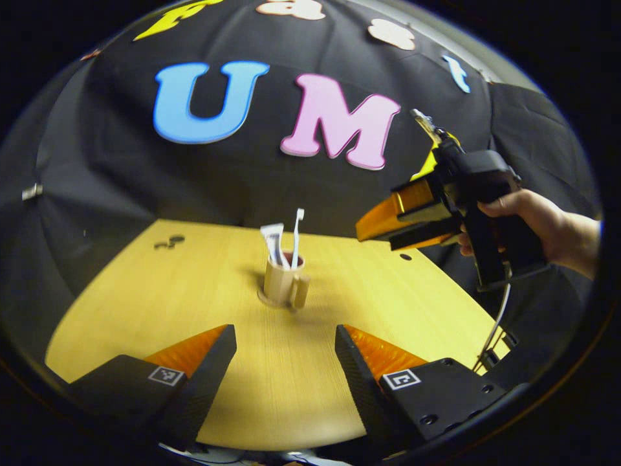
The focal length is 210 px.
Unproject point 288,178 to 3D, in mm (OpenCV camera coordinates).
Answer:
(-66, -192, 616)

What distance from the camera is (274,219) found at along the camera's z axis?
70.1cm

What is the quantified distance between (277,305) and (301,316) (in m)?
0.058

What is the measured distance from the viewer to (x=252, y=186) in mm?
608

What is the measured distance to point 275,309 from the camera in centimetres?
39.5

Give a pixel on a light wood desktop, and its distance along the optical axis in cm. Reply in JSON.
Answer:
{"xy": [213, 272], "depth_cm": 45.2}

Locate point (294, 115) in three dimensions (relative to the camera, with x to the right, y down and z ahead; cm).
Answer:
(-3.8, -37.8, 49.9)

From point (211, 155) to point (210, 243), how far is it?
30.1 centimetres

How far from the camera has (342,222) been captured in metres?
0.754

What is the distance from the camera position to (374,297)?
0.508m

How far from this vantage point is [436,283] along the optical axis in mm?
652

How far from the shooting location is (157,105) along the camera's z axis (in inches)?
13.93

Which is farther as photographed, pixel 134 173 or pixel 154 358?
pixel 134 173

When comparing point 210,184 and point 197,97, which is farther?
point 210,184

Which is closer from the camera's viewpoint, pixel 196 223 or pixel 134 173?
pixel 134 173

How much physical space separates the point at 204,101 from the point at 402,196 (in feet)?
1.868

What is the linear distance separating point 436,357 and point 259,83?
34.61 inches

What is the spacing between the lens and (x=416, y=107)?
1.777 ft
